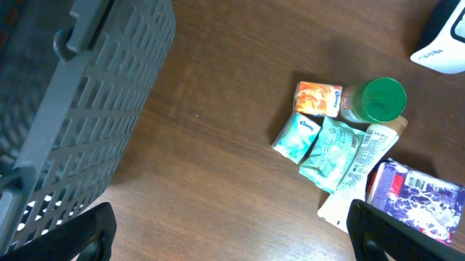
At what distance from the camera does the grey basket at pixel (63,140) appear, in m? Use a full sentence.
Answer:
The distance between the lens and the grey basket at pixel (63,140) is 0.193 m.
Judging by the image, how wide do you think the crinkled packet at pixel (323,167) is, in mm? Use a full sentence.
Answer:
The physical width of the crinkled packet at pixel (323,167) comes out to 63 mm.
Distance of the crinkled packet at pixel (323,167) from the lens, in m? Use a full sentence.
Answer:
Relative to the camera, the crinkled packet at pixel (323,167) sits at a depth of 0.383 m.
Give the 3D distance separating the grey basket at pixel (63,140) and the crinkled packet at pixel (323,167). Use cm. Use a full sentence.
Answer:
As the crow flies, the grey basket at pixel (63,140) to the crinkled packet at pixel (323,167) is 34.8 cm.
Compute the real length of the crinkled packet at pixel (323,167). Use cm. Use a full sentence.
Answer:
From one end to the other, the crinkled packet at pixel (323,167) is roughly 11.3 cm.
